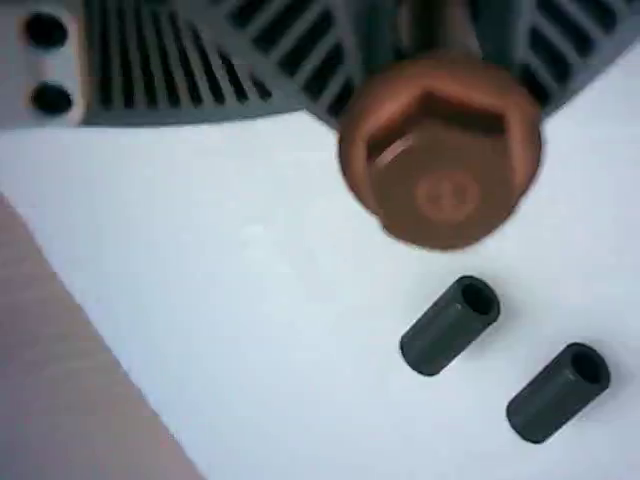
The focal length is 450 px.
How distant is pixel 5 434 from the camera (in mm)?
186

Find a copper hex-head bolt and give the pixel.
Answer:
[440,165]
